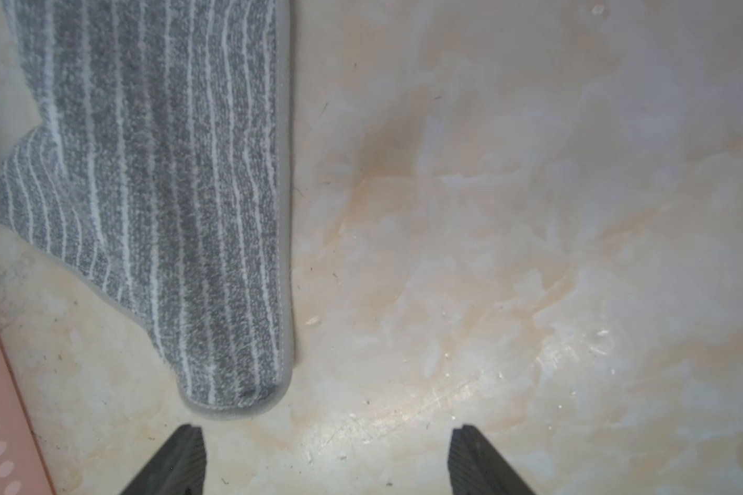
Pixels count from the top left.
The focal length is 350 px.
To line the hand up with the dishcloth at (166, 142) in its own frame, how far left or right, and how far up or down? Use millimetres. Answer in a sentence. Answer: The alignment correction needed for the dishcloth at (166, 142) in the end effector's frame is 88 mm left and 45 mm up.
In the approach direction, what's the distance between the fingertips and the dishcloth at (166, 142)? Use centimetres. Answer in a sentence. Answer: Moving straight along its axis, the tool tip reaches the level of the dishcloth at (166, 142) after 11.2 cm.
